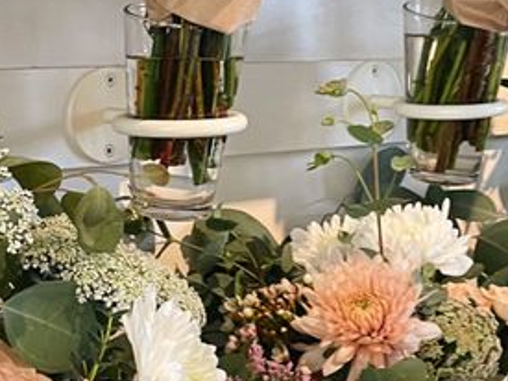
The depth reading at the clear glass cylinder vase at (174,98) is 4 ft.
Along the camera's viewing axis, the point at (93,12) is 4 ft out.
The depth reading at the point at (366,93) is 5 ft.
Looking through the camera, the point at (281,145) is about 4 ft away.
